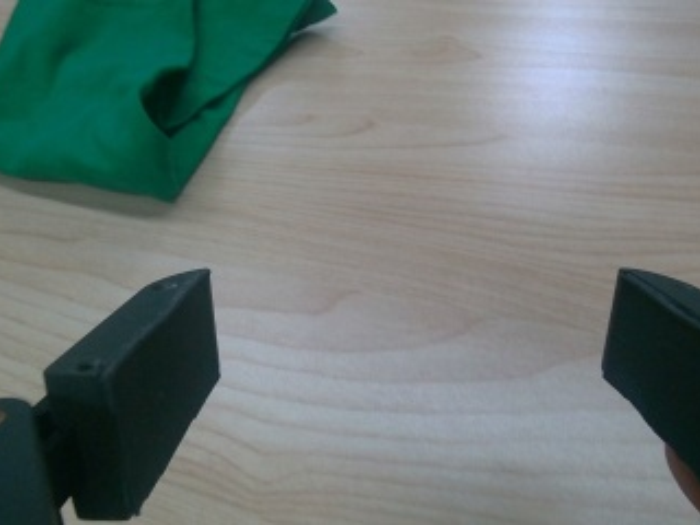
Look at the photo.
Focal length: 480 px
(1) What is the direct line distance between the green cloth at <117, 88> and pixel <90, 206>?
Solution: 59 mm
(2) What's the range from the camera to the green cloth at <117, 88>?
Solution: 237 mm
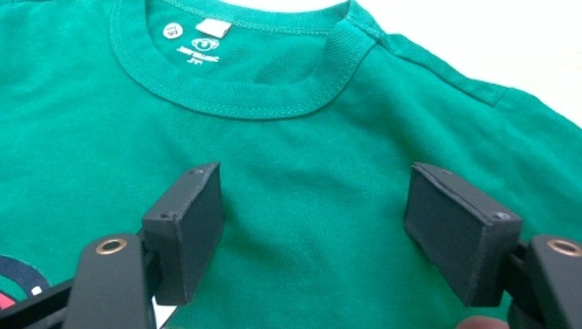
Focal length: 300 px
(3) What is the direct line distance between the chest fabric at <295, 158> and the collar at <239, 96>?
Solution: 42 mm
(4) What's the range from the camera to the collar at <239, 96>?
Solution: 133 mm
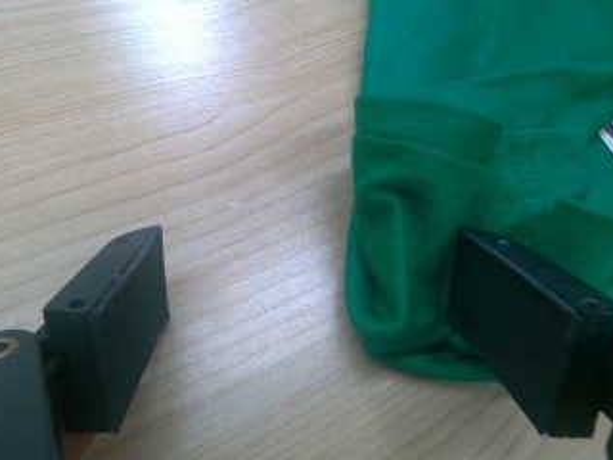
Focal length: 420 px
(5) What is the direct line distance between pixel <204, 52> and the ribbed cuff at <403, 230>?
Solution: 105 mm
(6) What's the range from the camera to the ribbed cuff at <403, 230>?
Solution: 93 mm
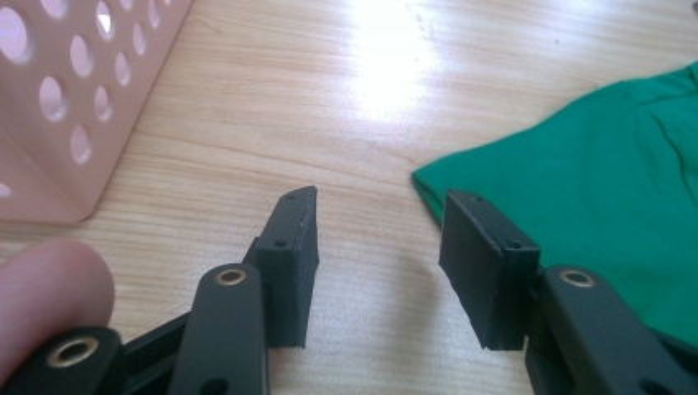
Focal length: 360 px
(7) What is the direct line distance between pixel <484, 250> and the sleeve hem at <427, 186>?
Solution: 60 mm
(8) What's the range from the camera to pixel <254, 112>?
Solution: 138 mm
